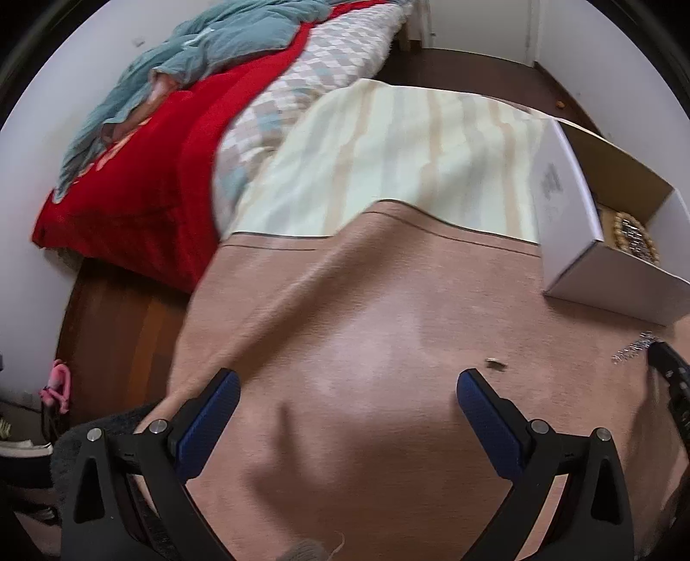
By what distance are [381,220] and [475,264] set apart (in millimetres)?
69

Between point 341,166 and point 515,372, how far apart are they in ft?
0.665

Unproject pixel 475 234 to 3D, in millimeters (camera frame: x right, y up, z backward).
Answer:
(91, 41, -167)

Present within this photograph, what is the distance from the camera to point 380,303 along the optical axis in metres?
0.159

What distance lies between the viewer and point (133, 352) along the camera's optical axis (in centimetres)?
71.4

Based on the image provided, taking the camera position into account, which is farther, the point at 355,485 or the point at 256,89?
the point at 256,89

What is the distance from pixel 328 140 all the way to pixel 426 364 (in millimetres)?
220

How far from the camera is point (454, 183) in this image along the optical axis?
0.553ft

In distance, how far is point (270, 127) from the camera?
24.5cm

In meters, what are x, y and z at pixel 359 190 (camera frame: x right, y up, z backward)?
(0.009, 0.080, -0.196)

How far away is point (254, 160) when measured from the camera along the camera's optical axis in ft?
0.774

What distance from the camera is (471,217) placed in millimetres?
171

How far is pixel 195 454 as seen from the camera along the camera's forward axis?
0.063 meters

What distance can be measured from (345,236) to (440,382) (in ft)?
0.333

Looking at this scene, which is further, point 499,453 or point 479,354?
point 479,354

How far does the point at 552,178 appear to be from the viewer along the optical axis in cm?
13.1

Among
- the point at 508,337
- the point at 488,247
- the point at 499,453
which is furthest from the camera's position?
the point at 488,247

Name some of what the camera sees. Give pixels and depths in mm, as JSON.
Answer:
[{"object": "tiny earring", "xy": [497, 364], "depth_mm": 135}, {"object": "red blanket", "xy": [142, 172], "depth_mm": 239}, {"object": "pink cloth", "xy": [345, 302], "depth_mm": 158}, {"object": "striped cloth", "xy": [409, 152], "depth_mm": 203}]
